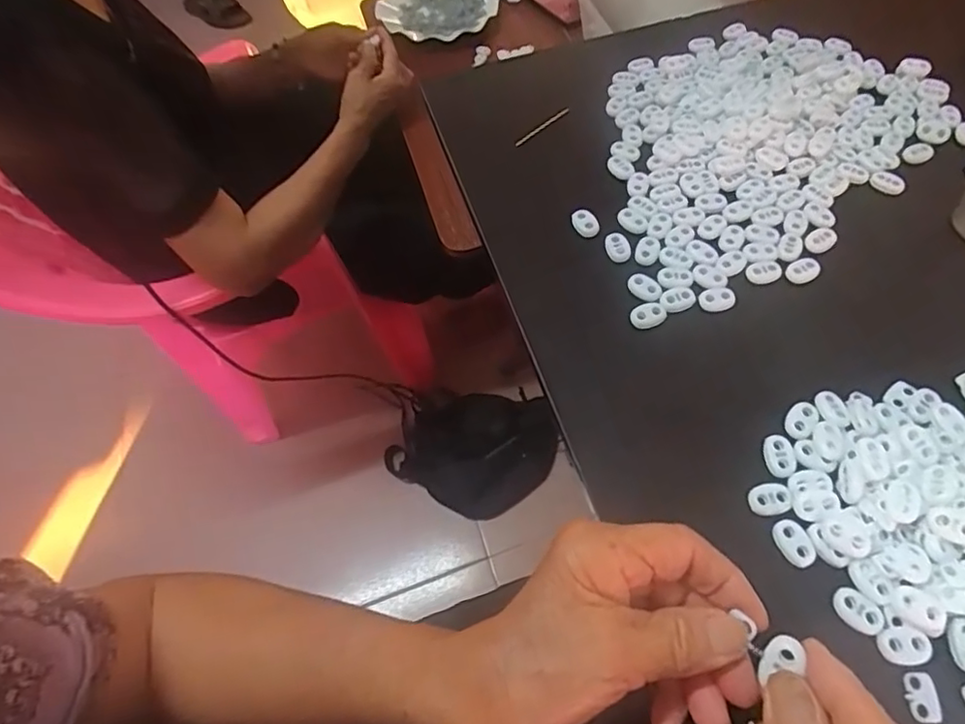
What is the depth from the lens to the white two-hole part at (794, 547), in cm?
28.9
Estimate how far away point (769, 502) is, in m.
0.297
